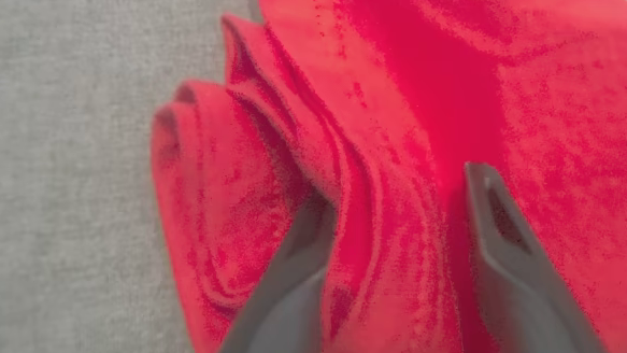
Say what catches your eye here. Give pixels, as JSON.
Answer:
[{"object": "red garment", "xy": [547, 106]}]

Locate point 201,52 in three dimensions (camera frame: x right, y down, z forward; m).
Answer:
(-0.027, -0.030, 0.134)

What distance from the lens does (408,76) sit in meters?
0.105

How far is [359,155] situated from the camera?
90mm

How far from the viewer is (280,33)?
0.102 m

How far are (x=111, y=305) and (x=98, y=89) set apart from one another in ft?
0.159

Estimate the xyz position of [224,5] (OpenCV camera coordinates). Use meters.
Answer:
(-0.024, -0.045, 0.142)

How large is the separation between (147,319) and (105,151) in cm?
3.7

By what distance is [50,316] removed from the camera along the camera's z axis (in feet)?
0.356

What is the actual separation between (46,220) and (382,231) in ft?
0.225

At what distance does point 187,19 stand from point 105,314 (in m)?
0.071

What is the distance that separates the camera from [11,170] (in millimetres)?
120

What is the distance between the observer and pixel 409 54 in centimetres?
10.4

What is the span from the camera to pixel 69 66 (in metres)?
0.131

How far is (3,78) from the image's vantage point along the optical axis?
13.0cm
